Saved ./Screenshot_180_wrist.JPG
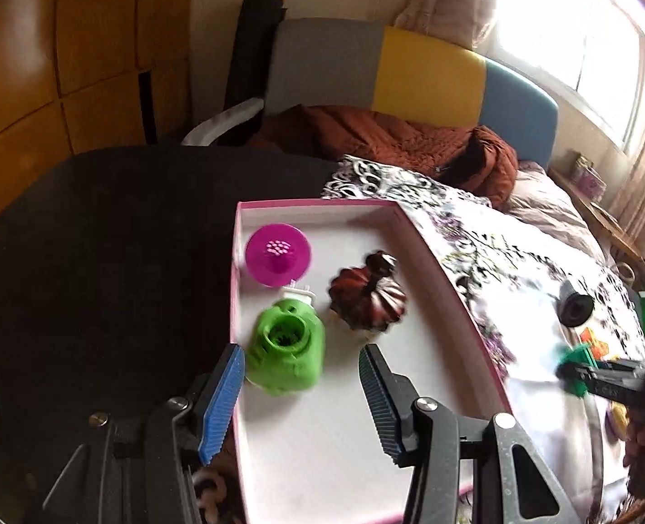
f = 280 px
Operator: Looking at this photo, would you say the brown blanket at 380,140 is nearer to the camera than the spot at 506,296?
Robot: no
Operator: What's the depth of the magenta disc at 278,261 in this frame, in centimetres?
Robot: 24.2 cm
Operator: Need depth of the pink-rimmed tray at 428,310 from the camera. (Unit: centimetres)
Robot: 24.9 cm
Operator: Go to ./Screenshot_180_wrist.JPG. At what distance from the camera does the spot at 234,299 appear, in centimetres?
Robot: 19.8 cm
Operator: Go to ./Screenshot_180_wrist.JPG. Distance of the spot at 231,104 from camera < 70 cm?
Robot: no
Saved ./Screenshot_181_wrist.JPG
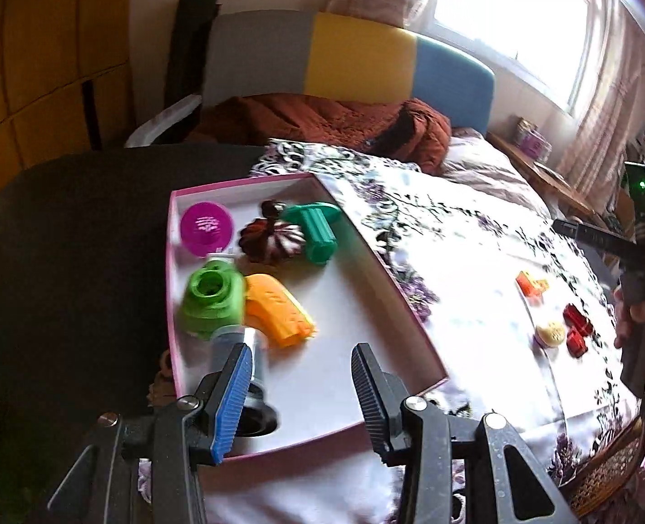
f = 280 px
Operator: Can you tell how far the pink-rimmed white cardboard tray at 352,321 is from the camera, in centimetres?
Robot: 24.5 cm
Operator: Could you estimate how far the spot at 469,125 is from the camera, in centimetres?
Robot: 91.8 cm
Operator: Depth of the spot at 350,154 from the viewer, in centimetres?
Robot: 48.3 cm
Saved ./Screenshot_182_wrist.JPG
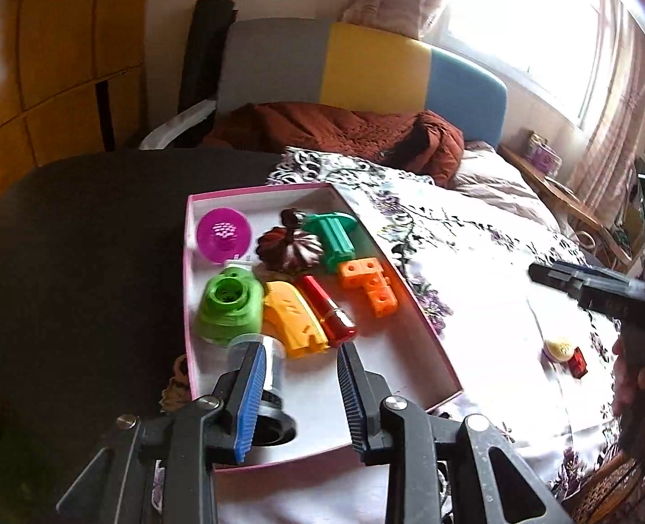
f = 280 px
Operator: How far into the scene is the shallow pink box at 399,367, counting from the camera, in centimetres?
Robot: 22.0 cm
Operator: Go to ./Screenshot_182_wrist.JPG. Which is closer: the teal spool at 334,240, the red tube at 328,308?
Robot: the red tube
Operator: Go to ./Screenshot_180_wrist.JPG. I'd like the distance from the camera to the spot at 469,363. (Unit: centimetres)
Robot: 20.4 cm
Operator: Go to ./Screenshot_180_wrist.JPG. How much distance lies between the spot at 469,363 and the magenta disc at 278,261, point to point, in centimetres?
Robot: 18.9 cm
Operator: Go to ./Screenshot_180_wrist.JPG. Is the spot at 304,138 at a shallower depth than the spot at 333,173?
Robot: no
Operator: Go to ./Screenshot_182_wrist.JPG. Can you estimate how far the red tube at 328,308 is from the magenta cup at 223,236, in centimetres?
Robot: 12.8 cm
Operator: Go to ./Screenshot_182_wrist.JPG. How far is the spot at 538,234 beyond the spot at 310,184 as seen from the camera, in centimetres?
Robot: 15.3 cm
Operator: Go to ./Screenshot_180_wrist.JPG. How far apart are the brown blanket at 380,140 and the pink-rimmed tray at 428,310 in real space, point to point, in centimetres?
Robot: 56.6 cm
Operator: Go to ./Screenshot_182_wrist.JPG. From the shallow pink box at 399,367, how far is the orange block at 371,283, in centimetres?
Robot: 8.3 cm
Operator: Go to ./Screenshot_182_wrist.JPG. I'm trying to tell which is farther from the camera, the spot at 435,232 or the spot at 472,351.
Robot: the spot at 435,232
